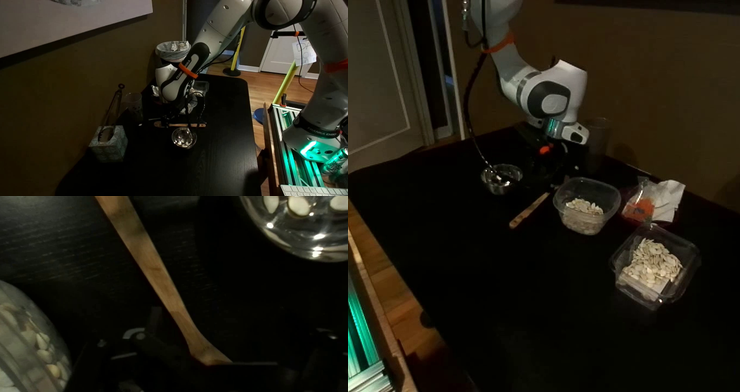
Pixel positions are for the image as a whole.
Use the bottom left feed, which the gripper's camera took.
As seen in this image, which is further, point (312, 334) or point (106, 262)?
point (106, 262)

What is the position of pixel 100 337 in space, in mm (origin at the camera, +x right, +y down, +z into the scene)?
(-63, 37, 187)

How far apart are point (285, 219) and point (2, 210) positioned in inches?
8.45

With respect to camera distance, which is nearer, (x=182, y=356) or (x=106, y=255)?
(x=182, y=356)

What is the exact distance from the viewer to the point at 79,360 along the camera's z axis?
9.7 cm

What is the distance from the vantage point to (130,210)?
165 millimetres

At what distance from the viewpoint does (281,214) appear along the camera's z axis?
17.1 centimetres

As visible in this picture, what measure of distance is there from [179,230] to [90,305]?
9.6 cm

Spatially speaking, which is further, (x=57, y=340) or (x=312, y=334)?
(x=57, y=340)

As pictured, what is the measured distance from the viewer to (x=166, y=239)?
176 millimetres

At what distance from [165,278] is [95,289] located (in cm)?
5.9

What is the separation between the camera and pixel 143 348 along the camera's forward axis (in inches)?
4.15

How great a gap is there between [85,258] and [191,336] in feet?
0.36

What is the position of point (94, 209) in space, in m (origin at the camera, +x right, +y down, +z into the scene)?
(-0.061, -0.065, 0.168)

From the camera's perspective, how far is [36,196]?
6.42 inches

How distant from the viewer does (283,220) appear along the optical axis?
168 millimetres

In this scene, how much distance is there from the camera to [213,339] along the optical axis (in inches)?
7.72
